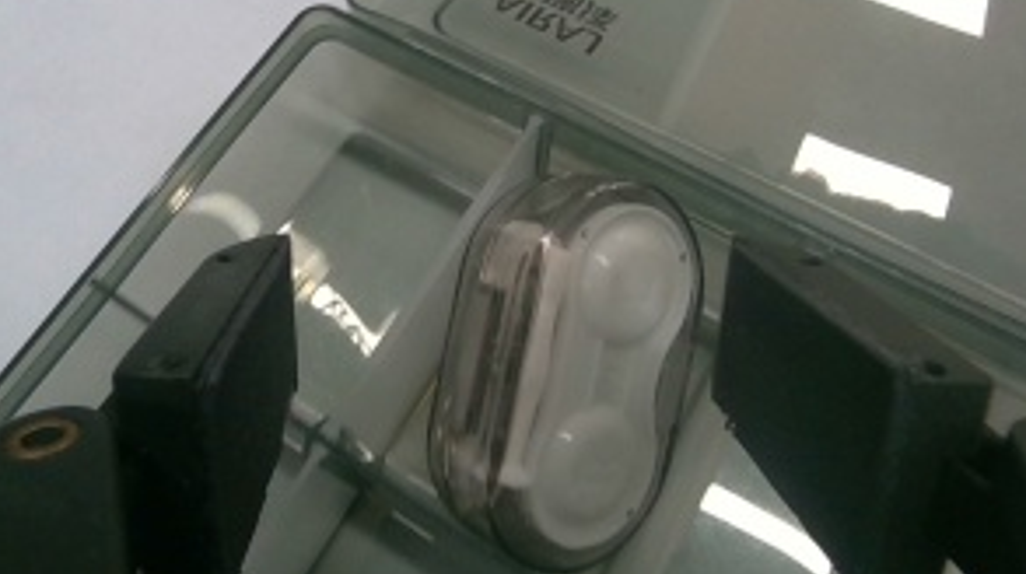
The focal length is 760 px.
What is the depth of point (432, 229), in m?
0.165
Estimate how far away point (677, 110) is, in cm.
16.5
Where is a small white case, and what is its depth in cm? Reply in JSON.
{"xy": [572, 362], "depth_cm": 11.8}
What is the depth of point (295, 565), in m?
0.136
